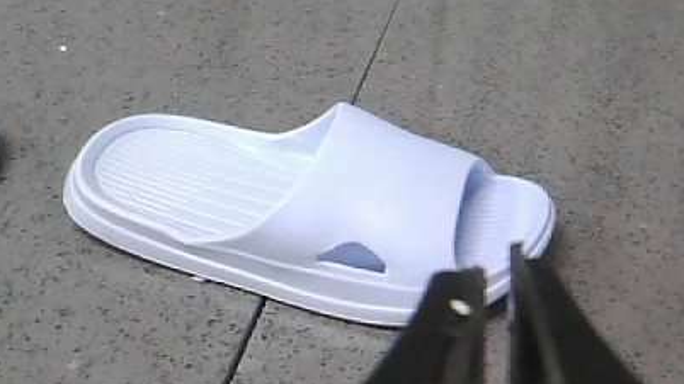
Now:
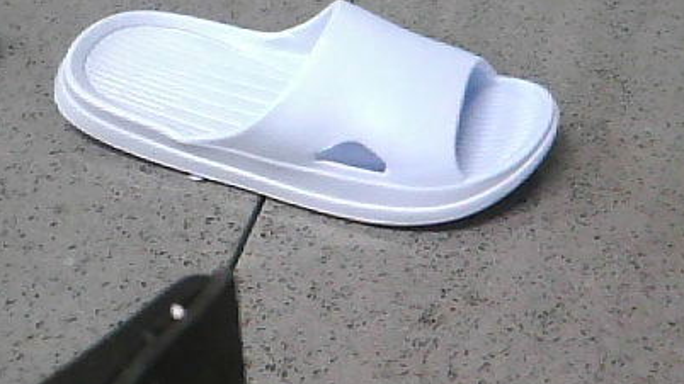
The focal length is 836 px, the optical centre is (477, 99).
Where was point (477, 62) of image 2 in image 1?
[475, 161]
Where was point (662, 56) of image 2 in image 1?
[656, 153]
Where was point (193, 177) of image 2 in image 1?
[196, 278]
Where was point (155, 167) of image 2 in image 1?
[160, 268]
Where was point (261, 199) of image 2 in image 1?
[262, 300]
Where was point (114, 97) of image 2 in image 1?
[122, 199]
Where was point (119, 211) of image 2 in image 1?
[124, 313]
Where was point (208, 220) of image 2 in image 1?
[210, 322]
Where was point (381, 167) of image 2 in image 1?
[382, 267]
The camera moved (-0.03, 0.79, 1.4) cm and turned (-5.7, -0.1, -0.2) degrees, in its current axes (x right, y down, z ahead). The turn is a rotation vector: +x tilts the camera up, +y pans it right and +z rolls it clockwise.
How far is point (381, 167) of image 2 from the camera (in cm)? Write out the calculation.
Match in image 1: (382, 267)
Lens distortion: small
Without the rotation = (382, 267) rotated by (5.7, 0.1, 0.2) degrees = (384, 182)
Disparity in y = 182 − 167 = 15 px
Pixels from centre = 182 − 99 = 83 px
Depth = (focal length × move down − pixels from centre × move ahead) ÷ disparity = (836 × 0.79 − 83 × 1.4) ÷ 15 = (660.44 − 116.2) ÷ 15 = 544.24 ÷ 15 = 36.3 cm
